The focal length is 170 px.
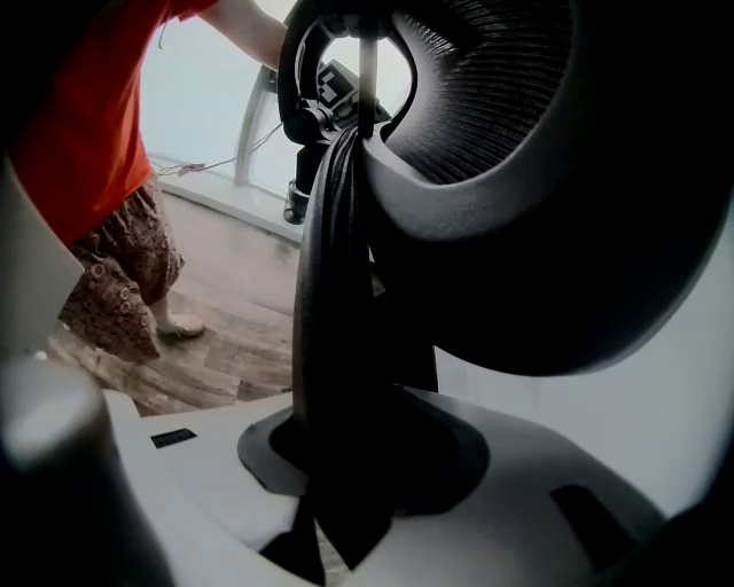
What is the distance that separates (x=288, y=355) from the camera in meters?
0.88

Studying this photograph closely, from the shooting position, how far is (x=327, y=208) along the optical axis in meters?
0.09

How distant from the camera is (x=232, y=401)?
58.5cm

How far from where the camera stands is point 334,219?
0.09 m

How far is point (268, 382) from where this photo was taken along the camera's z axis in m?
0.73
